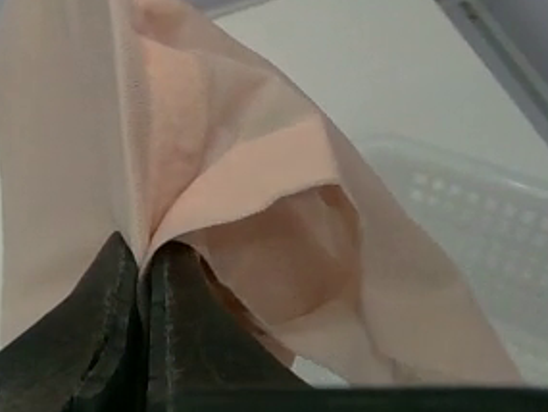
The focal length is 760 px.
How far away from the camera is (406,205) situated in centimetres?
47.7

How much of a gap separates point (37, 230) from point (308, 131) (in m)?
0.072

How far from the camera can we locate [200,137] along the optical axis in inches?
5.56

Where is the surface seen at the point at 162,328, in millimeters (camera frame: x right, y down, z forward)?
(-14, 15, 95)

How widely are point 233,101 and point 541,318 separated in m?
0.394

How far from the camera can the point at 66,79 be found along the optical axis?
0.547 feet

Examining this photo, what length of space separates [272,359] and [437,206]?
0.394 meters

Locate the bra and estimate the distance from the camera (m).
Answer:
(135, 87), 0.139 m

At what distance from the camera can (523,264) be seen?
0.472 m

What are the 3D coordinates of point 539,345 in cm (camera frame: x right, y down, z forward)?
(15.9, 8.4, 49.1)

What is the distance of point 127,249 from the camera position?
0.128 m

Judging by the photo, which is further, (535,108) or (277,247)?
(535,108)

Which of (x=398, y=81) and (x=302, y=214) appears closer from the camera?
(x=302, y=214)

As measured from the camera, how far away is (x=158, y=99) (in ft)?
0.459

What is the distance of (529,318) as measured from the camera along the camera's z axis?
1.626 feet

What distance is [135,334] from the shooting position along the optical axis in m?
0.096

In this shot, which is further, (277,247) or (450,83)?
(450,83)

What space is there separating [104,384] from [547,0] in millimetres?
597
